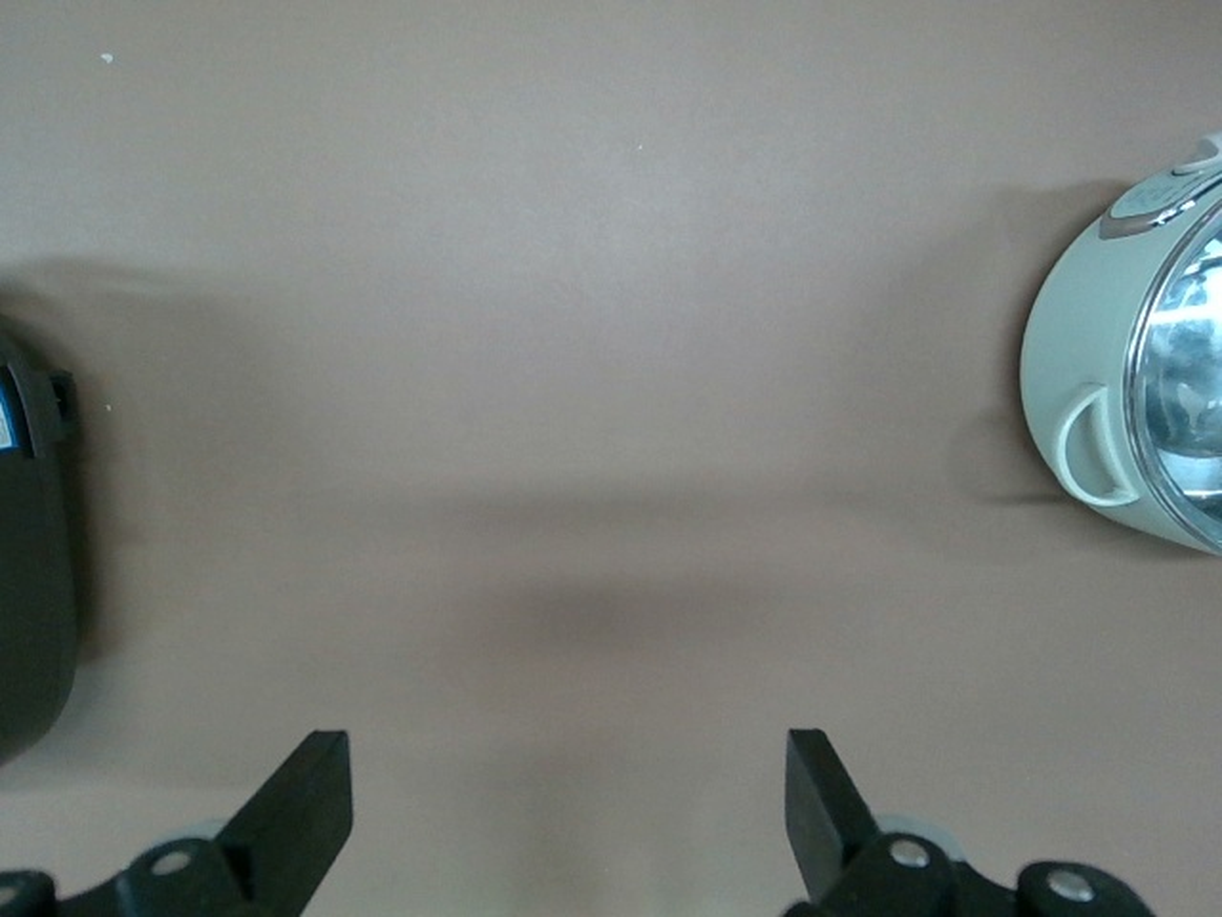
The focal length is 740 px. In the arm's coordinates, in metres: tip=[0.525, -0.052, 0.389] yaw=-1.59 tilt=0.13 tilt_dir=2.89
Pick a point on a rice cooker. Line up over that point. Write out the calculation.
Rice cooker: pixel (1121, 342)
Where the gripper would land: (618, 437)
Offset right in the image ≈ 0.286 m
Offset up in the image ≈ 0.071 m
Image right, in the arm's axes = (cos(yaw), sin(yaw)) = (cos(-1.59), sin(-1.59)) = (-0.019, -1.000)
Image up, in the arm's axes = (-sin(yaw), cos(yaw)) = (1.000, -0.019)
Move = offset right · image right + offset up · image up = 0.286 · (-0.019, -1.000) + 0.071 · (1.000, -0.019) = (0.066, -0.287) m
New position = tip + move = (0.525, -0.052) + (0.066, -0.287) = (0.591, -0.339) m
Length of the move = √(0.066² + (-0.287)²) = 0.294 m
Lined up already (within 0.02 m)? 0.294 ≥ 0.02, so no
